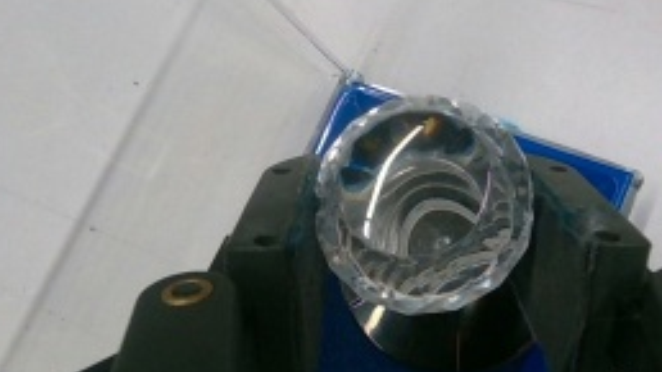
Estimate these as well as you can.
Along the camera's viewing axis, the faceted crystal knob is 10 centimeters out.
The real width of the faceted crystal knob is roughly 4 centimeters.
